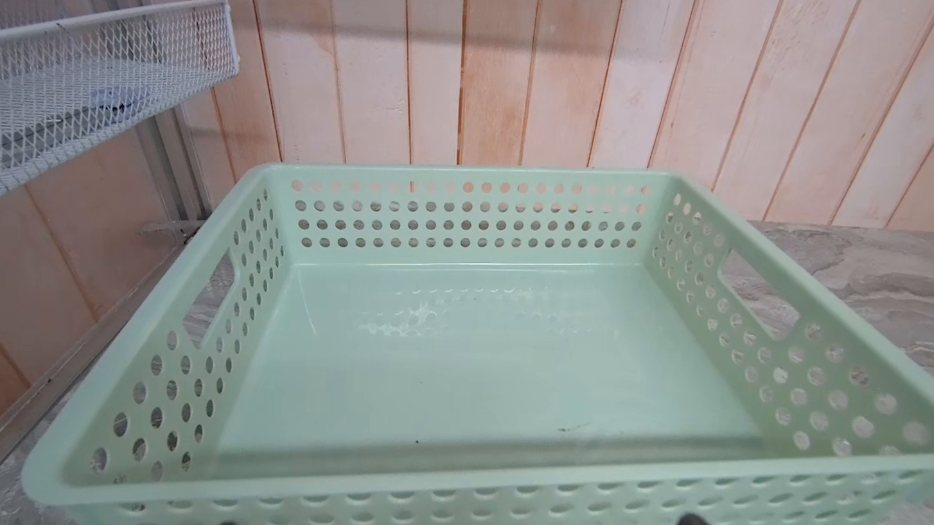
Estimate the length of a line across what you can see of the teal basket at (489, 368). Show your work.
Actual size ≈ 34.1 cm
Opposite edges: (83, 382), (890, 343)
Size in pixels = sqrt((890 - 83)^2 + (382 - 343)^2) = 808 px
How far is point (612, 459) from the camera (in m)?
0.239
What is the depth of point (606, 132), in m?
0.442
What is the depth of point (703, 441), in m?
0.253
